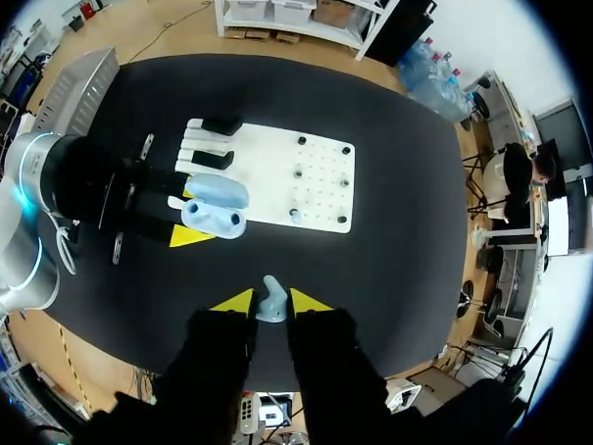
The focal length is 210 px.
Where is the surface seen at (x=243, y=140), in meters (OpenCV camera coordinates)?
(-0.083, -0.132, 0.307)

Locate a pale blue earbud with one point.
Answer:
(271, 298)

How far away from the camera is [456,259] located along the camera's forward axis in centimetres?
40.4

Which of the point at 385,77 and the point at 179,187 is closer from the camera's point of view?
the point at 179,187

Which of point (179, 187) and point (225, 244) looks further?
point (225, 244)

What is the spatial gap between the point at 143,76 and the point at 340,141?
0.45 m

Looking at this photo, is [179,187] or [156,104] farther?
[156,104]

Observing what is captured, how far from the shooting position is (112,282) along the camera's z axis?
0.25 meters

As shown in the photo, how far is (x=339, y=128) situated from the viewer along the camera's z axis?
0.35 metres

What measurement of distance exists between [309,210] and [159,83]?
399mm

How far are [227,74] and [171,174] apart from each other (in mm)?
293

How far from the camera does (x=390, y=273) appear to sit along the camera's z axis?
0.35 meters

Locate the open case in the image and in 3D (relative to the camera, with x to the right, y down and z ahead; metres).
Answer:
[213,209], at (-0.061, -0.010, 0.143)

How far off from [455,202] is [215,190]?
0.54 meters

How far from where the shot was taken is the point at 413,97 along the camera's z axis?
1.28 m

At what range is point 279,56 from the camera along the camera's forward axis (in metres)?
1.15

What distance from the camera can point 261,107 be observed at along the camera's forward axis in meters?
0.32

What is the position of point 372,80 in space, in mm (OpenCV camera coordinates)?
(636, -1115, 1288)

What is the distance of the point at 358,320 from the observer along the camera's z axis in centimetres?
33.7
